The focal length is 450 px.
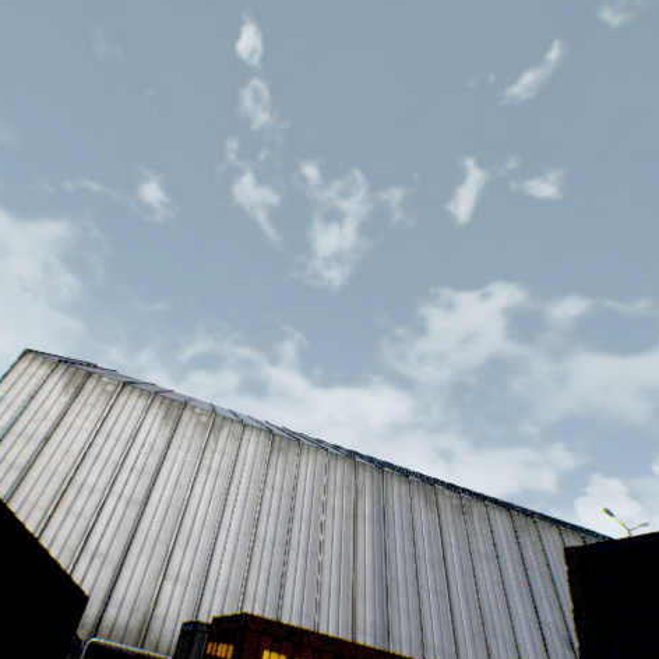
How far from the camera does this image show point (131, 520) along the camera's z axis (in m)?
15.2

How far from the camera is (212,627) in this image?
7.36 metres

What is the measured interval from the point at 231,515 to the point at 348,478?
6.05 meters

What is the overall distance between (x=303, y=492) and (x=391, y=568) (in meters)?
4.71

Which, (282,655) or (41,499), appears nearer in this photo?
(282,655)

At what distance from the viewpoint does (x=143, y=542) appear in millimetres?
14869

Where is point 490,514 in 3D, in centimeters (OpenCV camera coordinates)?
(795, 947, 2282)

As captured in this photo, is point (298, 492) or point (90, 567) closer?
point (90, 567)

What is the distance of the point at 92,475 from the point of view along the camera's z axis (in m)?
15.7

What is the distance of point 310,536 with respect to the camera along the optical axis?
17.8m

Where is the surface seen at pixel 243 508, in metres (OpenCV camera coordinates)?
(-3.51, 7.40, 17.40)

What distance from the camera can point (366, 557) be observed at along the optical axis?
59.7 feet

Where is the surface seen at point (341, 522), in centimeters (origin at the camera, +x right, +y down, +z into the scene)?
(45, 846, 1886)

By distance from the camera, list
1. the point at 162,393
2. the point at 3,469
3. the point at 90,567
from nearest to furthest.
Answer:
1. the point at 90,567
2. the point at 3,469
3. the point at 162,393

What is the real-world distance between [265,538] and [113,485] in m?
6.21

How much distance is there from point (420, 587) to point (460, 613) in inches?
71.8

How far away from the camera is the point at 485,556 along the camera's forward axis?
20.8m

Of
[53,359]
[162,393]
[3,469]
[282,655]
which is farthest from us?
[162,393]

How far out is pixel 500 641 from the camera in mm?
18066

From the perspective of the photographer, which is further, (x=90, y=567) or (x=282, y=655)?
(x=90, y=567)

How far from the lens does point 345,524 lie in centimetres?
1889

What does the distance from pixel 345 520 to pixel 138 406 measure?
1027 cm

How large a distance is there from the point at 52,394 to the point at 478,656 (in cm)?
1989
